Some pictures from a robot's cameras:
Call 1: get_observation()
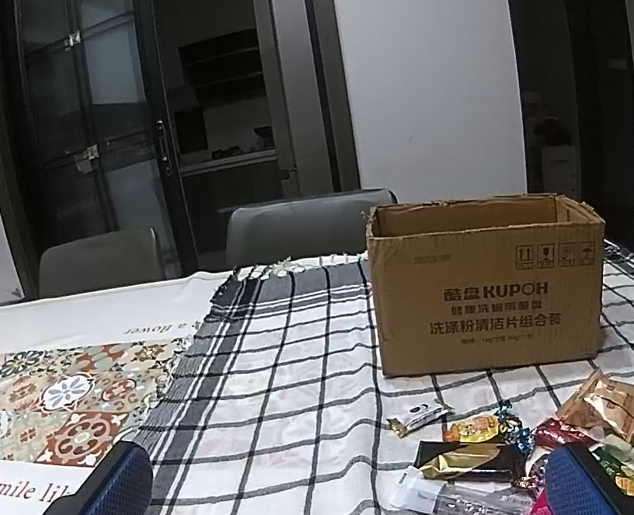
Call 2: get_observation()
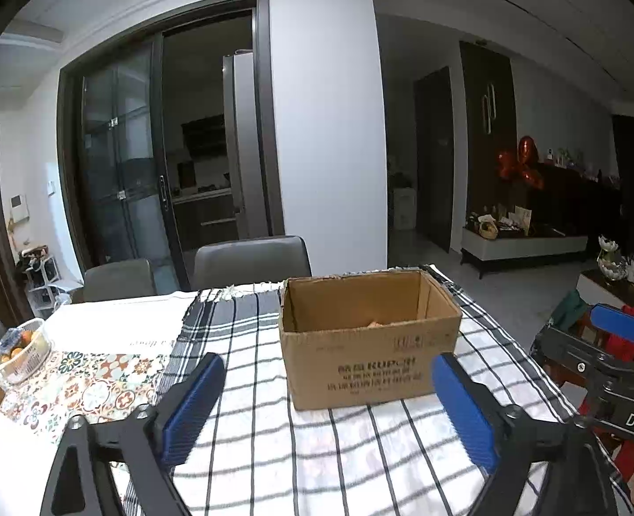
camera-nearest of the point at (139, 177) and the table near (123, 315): table near (123, 315)
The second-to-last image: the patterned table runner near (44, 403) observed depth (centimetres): 55.1
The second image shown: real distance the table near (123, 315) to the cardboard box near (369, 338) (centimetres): 74.7
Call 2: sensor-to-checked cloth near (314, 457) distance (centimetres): 28.5
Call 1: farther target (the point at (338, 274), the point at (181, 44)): point at (181, 44)
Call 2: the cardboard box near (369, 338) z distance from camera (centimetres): 30.9
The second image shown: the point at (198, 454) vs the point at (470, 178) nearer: point at (198, 454)
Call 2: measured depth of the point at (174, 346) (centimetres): 52.9
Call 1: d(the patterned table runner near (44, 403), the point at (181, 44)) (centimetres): 371.7
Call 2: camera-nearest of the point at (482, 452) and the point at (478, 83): point at (482, 452)
